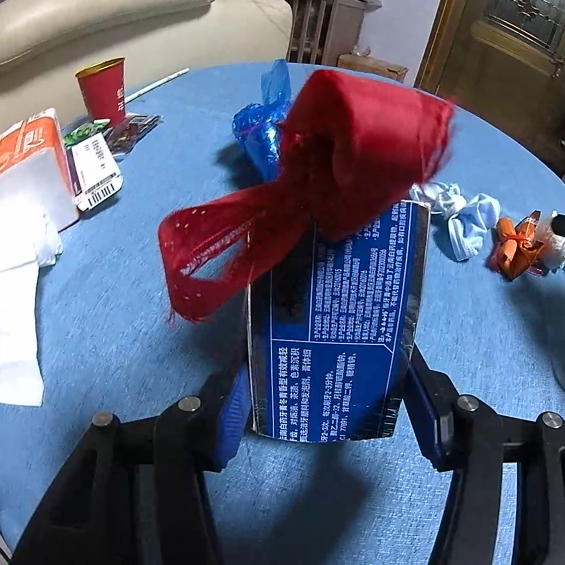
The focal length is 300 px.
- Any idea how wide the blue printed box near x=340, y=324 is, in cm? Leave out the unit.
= 5.5
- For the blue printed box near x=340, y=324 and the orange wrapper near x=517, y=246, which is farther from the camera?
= orange wrapper
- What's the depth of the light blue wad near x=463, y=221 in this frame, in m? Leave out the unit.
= 0.224
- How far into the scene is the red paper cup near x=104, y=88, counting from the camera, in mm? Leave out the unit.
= 247
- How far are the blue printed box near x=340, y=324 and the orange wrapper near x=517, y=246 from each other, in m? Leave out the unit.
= 0.202
